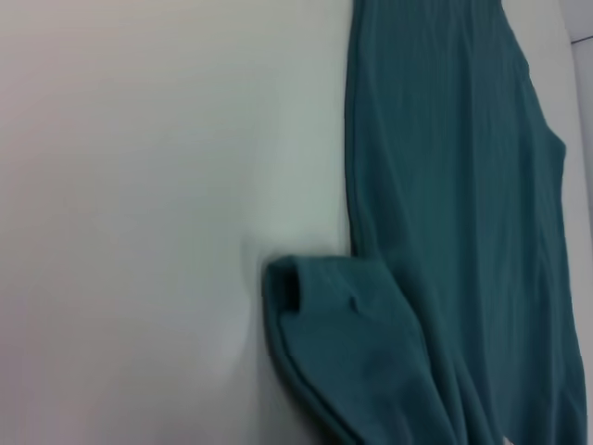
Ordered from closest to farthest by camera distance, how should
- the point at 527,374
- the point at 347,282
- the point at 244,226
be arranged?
the point at 244,226, the point at 347,282, the point at 527,374

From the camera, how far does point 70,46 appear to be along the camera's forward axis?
0.141 metres

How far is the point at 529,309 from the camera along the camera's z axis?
0.492 m

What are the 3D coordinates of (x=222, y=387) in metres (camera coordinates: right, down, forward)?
(-0.020, 0.048, 0.168)

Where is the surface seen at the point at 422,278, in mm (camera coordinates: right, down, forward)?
(60, 24, 254)

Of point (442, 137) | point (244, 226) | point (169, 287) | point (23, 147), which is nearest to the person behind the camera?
point (23, 147)

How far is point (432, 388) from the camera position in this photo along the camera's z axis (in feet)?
0.848

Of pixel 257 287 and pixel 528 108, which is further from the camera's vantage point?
pixel 528 108

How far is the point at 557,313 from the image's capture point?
571mm

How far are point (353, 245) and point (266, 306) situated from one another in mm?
73

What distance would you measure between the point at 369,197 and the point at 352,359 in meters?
0.076

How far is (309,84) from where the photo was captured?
0.786 feet

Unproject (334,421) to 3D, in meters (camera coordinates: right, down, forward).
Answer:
(0.017, 0.074, 0.215)

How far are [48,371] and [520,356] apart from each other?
1.323ft

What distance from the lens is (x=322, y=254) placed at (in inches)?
8.95

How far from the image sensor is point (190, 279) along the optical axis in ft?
0.536

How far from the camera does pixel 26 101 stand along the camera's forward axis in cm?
12.9

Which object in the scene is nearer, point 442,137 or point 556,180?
point 442,137

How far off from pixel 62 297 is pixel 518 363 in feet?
1.289

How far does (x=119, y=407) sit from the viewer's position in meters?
0.137

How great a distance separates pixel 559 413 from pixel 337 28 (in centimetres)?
42.0

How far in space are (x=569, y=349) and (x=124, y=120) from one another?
55.9 centimetres

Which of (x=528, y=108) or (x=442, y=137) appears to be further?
(x=528, y=108)
